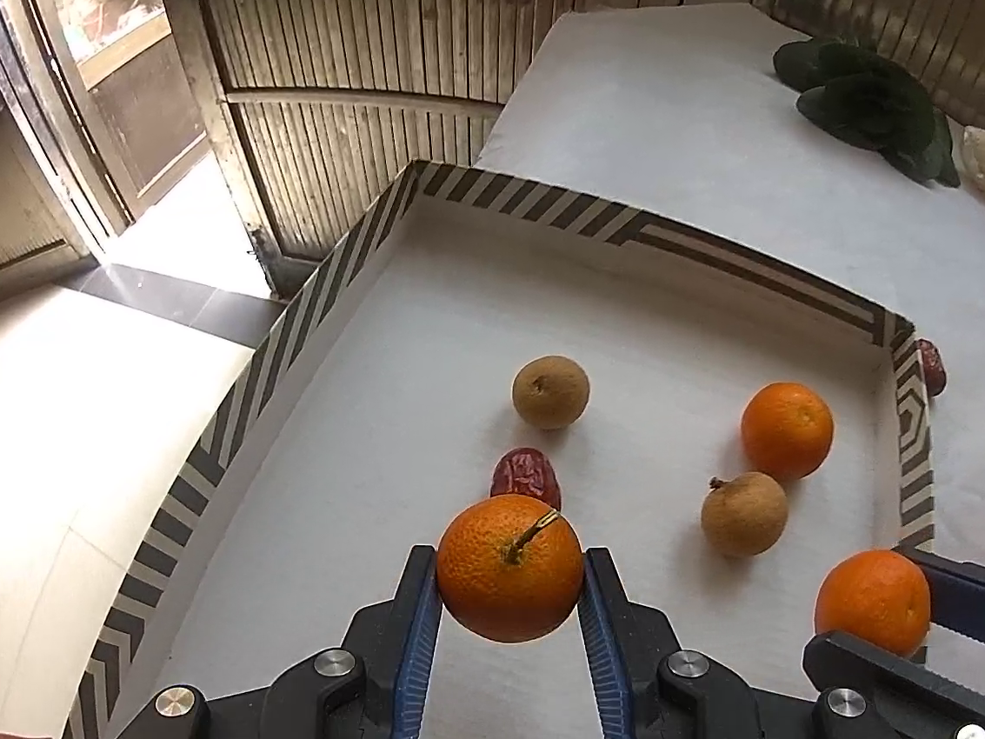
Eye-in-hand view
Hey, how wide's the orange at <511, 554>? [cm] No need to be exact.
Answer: Around 3 cm.
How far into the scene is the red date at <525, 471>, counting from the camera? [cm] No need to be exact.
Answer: Around 16 cm.
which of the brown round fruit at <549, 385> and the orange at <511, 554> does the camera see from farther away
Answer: The brown round fruit.
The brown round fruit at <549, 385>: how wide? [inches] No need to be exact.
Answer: Around 1 in.
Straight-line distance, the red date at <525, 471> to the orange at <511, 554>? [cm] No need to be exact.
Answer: Around 6 cm.
